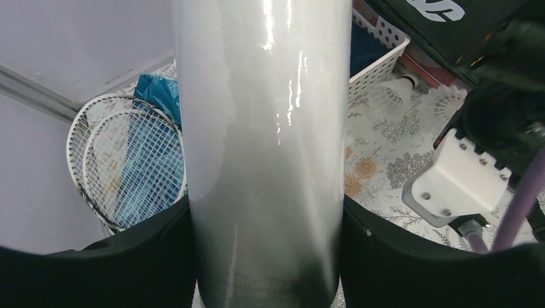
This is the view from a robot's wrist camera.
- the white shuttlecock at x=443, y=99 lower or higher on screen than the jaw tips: higher
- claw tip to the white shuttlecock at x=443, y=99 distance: 38.6 centimeters
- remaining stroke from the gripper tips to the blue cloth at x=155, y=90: 25.5 centimeters
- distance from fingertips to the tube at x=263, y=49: 8.8 centimeters
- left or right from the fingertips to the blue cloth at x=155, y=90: left
